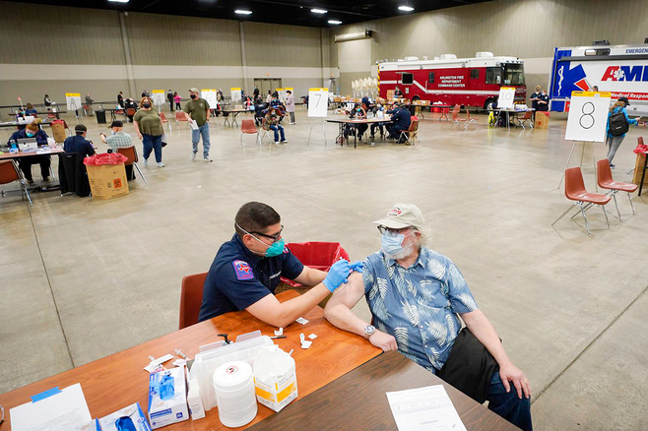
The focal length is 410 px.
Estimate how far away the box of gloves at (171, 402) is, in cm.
141.5
